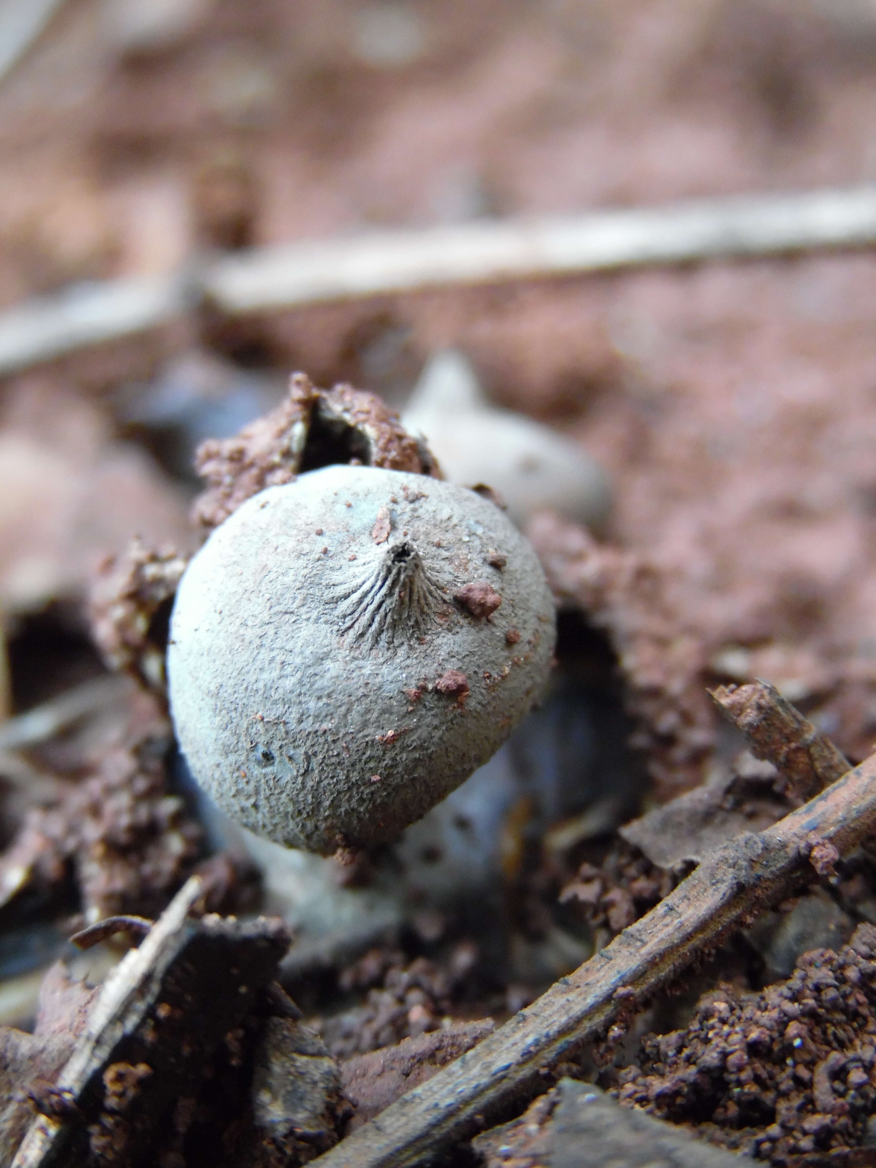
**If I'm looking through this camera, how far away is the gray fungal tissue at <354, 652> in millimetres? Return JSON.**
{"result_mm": 46}

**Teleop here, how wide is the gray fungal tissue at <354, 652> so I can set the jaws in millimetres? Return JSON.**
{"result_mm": 14}

